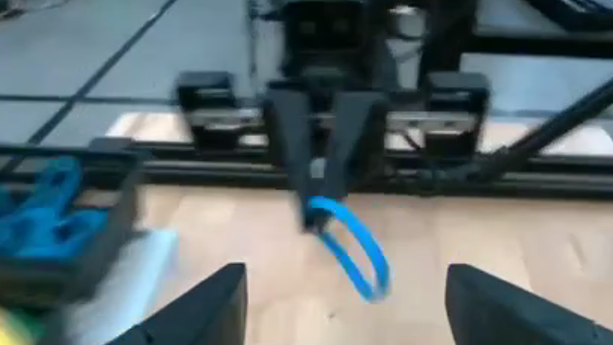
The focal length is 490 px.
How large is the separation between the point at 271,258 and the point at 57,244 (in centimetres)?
25.9

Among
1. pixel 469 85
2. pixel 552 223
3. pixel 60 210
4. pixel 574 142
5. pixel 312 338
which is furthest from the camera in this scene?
pixel 574 142

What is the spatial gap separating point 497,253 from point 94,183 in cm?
39.9

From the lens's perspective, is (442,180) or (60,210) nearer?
(60,210)

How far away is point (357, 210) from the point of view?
0.58m

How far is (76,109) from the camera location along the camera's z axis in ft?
8.30

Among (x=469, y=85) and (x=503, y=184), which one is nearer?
(x=469, y=85)

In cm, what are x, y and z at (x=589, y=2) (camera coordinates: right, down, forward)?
(46.7, -28.0, 81.5)

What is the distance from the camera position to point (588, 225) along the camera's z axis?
1.779 ft

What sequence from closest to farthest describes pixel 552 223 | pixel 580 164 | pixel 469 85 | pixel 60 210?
pixel 469 85
pixel 60 210
pixel 552 223
pixel 580 164

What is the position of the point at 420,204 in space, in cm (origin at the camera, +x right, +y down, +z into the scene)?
(13.6, 3.8, 58.0)

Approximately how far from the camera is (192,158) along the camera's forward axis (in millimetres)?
648

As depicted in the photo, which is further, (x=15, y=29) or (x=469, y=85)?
(x=15, y=29)

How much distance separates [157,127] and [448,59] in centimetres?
52.7

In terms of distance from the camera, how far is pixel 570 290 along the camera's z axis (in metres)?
0.47

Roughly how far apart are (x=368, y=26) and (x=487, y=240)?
0.35m

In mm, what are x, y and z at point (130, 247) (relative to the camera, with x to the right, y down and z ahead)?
(-125, 54, 343)

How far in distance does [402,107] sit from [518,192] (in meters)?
0.36

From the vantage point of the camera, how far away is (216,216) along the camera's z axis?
1.883 ft

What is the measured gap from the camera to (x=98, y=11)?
3.65 metres

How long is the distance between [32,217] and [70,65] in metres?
2.95

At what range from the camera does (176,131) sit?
71.9cm

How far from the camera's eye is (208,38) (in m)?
3.14
